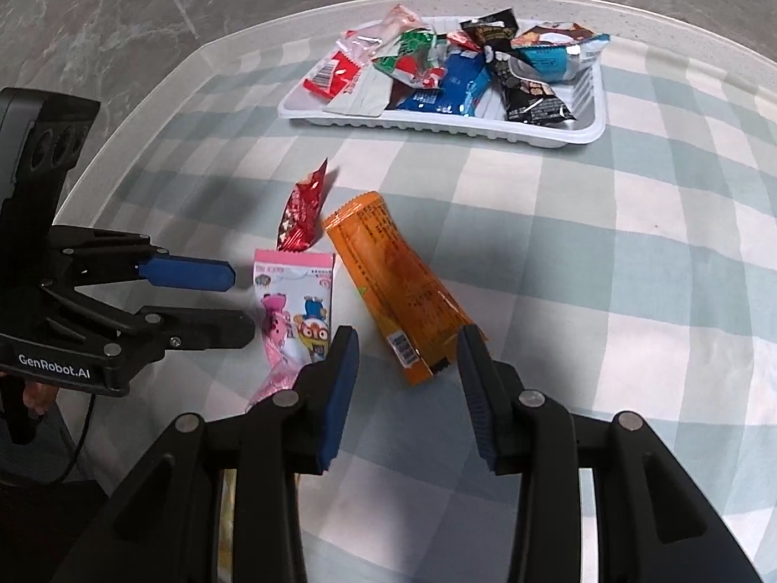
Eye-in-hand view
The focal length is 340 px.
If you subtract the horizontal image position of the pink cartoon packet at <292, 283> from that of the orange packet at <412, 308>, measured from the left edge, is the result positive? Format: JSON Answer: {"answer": "yes"}
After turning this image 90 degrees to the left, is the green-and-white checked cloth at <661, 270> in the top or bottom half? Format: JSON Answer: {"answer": "top"}
